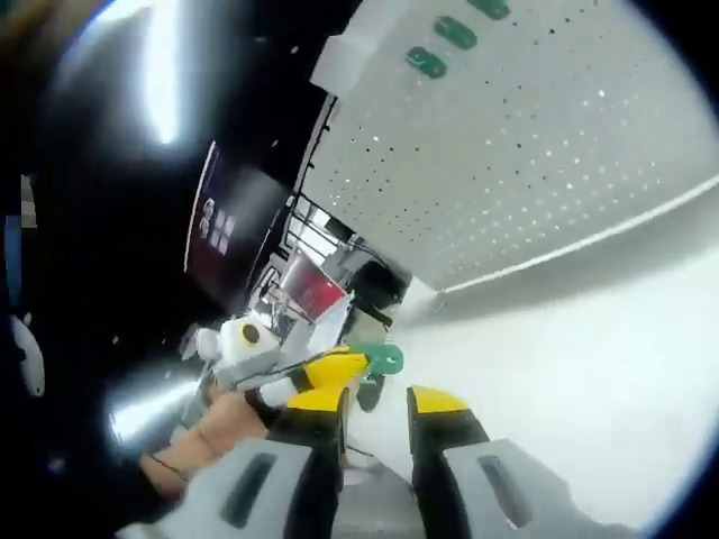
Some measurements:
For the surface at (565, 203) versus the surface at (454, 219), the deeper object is the surface at (454, 219).
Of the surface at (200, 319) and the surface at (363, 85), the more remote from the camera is the surface at (200, 319).
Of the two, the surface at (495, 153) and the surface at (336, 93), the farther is the surface at (336, 93).
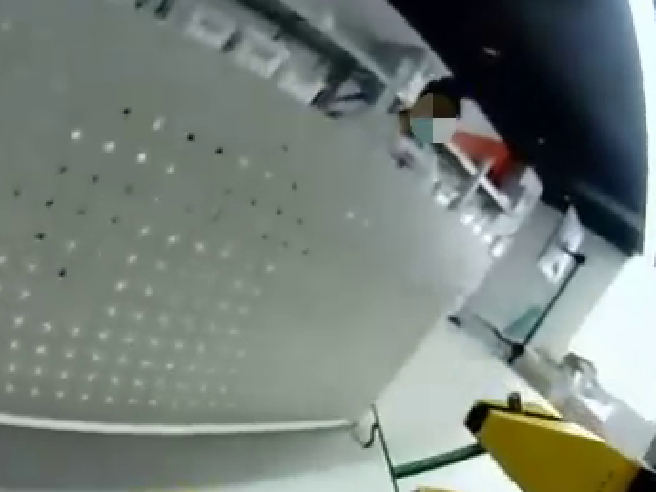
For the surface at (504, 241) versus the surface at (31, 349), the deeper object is the surface at (504, 241).
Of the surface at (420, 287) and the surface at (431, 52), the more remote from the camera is the surface at (431, 52).
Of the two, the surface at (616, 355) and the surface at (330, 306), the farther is the surface at (616, 355).
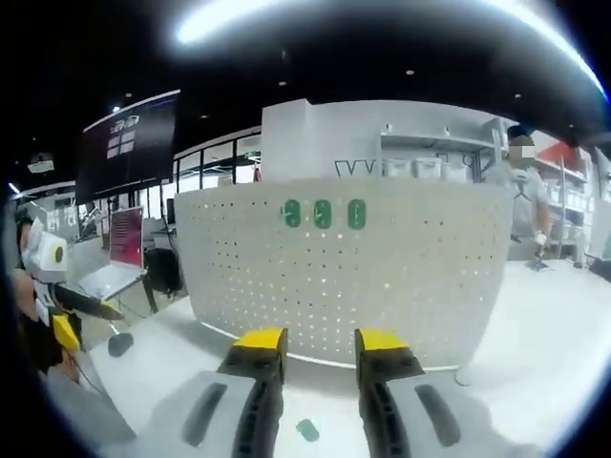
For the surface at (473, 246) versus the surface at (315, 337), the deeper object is the surface at (315, 337).
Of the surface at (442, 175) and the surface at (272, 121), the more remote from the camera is the surface at (272, 121).
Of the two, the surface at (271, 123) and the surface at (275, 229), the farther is the surface at (271, 123).
